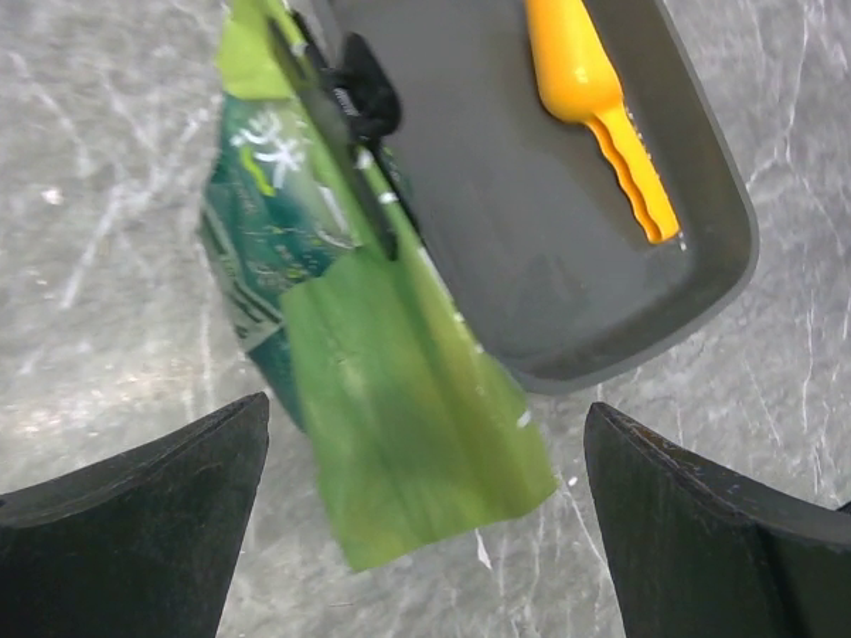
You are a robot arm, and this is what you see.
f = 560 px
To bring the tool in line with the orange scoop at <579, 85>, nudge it right.
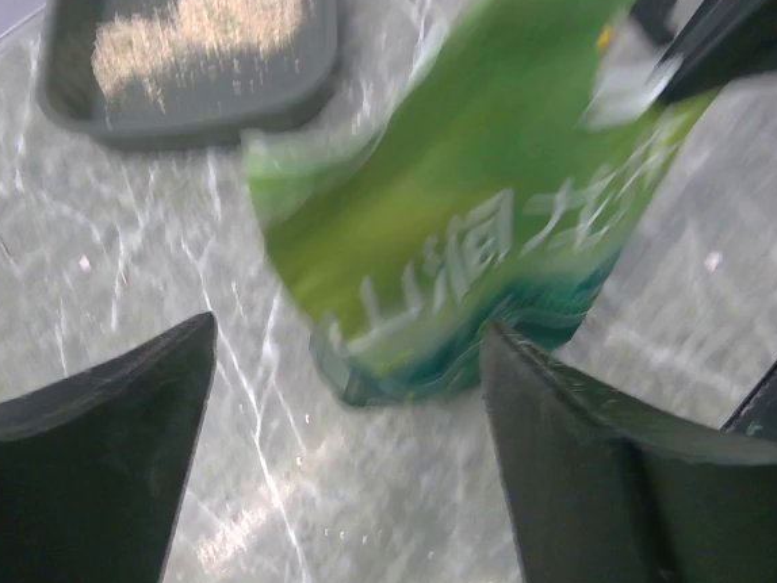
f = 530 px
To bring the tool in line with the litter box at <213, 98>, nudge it left.
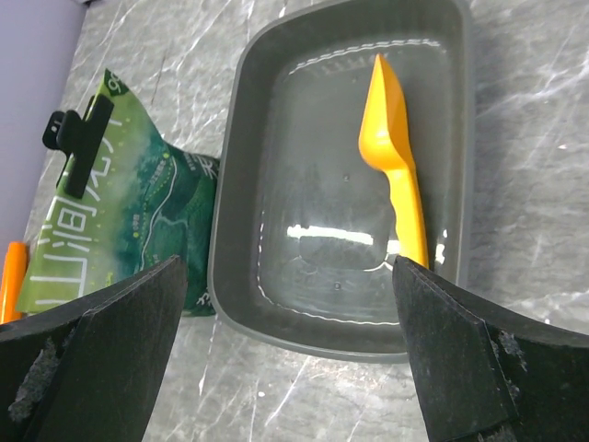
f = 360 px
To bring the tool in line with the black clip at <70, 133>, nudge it left.
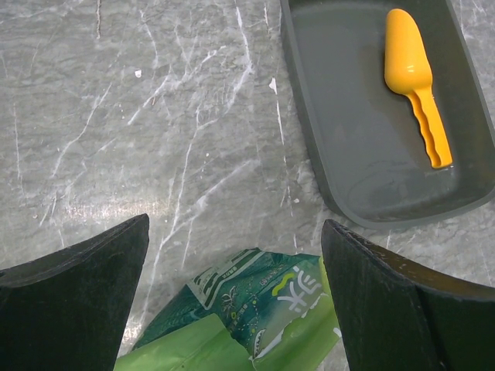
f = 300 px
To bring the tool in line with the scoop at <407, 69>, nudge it right.
